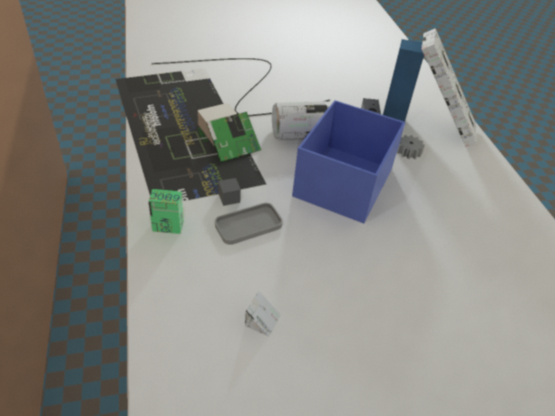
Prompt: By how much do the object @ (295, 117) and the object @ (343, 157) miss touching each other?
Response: 0.6 centimetres

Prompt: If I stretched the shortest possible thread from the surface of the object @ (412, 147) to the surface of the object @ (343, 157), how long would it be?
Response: 4.9 centimetres

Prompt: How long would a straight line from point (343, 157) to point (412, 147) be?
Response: 14.3 centimetres

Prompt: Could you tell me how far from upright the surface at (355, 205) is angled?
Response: 0°

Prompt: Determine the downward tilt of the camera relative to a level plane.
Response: 45°

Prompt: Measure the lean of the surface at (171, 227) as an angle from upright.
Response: 0°

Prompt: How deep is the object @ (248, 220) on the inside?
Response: 0.8 centimetres

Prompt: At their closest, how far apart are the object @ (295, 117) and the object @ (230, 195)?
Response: 16.0 centimetres

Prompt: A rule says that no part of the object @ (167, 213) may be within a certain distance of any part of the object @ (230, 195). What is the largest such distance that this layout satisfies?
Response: 7.6 centimetres

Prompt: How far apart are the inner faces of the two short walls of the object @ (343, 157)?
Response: 16.5 centimetres

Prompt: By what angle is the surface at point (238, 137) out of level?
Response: 36°

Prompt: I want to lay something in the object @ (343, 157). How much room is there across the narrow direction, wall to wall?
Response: 13.3 centimetres

